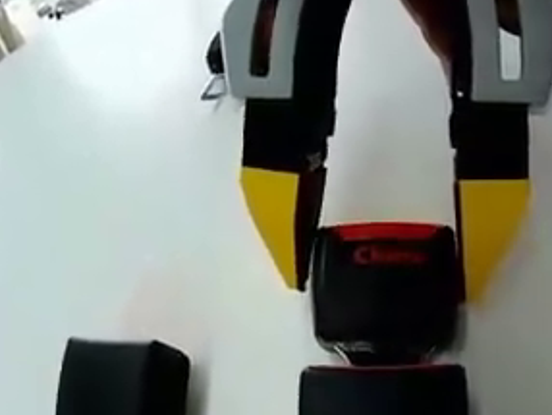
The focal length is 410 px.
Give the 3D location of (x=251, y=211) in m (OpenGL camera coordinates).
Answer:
(-0.008, -0.001, -0.142)

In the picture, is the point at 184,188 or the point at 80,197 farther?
the point at 80,197

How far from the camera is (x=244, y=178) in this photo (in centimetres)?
13.9

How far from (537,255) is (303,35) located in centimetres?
12.5

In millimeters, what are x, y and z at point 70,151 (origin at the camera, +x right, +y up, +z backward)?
(-163, 54, -295)

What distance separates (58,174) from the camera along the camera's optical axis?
281 mm

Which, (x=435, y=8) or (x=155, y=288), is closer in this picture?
(x=435, y=8)

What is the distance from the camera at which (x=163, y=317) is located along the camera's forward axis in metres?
0.174

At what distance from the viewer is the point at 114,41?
42.9 cm

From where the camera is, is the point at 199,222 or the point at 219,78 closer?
the point at 199,222

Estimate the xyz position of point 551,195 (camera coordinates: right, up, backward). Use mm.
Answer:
(124, 13, -160)

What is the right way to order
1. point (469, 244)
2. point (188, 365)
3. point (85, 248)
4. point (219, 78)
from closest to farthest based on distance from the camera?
point (469, 244) < point (188, 365) < point (85, 248) < point (219, 78)

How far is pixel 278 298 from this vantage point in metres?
0.163

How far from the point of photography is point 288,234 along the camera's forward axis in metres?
0.140

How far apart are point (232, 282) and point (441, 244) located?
0.089 m

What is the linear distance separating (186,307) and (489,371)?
5.01 inches

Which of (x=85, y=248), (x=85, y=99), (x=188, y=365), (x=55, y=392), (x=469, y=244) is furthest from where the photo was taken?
(x=85, y=99)

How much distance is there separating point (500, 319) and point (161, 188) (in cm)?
18.4

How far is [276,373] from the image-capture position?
0.144 meters

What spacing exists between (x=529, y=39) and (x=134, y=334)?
0.187 metres

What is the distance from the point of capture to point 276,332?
15.4 cm

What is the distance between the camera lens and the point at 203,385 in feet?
0.490

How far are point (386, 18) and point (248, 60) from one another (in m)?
0.212
